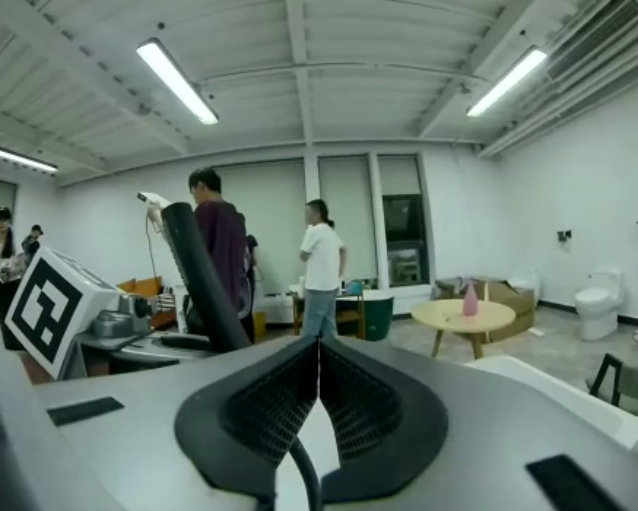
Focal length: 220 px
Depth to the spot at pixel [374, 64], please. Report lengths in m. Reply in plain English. Looks like 1.39 metres.
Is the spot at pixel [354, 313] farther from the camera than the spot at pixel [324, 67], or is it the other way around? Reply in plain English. My answer is the spot at pixel [354, 313].
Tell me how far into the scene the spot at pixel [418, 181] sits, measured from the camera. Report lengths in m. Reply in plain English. Roughly 3.08 metres from the viewpoint.
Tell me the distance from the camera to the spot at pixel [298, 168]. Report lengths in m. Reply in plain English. Depth: 3.09 metres.
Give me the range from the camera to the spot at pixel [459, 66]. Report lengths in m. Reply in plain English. 1.48 metres, roughly.
